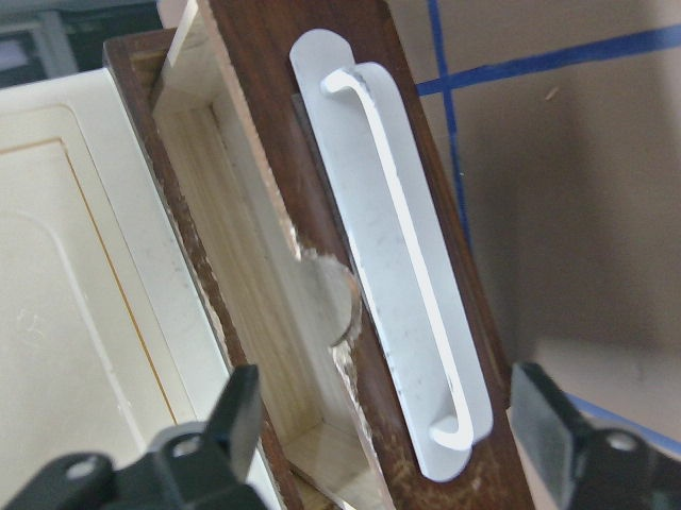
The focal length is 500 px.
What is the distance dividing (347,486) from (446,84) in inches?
11.26

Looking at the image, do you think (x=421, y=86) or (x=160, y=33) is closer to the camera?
(x=160, y=33)

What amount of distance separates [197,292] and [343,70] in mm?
175

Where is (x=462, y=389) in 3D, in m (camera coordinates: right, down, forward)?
(0.043, 0.052, 0.191)

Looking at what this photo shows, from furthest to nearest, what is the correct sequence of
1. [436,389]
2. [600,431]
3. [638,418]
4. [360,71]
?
[638,418] → [436,389] → [360,71] → [600,431]

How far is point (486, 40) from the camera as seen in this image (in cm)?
31.1

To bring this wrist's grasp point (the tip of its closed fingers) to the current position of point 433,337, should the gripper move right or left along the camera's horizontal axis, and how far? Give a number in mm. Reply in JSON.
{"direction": "right", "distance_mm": 25}

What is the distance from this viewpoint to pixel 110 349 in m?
0.281

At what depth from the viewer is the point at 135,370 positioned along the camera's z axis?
28.6cm

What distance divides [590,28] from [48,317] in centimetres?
32.4

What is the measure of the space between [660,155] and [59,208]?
1.046 feet

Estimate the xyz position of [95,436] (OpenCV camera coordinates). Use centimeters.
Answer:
(-14.0, 10.1, 27.4)

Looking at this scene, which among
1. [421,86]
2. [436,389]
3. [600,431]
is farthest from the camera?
[421,86]

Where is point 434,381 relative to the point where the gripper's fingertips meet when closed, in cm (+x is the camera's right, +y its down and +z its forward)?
(2.5, 1.7, 5.6)

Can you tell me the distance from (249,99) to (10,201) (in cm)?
16.2

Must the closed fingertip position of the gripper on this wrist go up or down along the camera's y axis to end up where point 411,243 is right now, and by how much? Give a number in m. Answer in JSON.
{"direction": "up", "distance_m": 0.042}

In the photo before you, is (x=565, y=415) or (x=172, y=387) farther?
(x=172, y=387)

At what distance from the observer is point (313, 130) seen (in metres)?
0.203

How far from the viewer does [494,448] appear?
0.782 feet

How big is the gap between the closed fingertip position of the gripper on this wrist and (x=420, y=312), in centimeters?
5.9

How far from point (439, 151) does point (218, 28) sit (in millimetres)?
225

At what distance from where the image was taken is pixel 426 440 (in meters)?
0.214

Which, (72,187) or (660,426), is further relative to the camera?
(660,426)

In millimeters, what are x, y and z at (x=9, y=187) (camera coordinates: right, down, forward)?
(-182, -35, 265)

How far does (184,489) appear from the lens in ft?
0.278

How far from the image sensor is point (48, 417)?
0.266 meters

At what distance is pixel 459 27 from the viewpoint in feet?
1.065
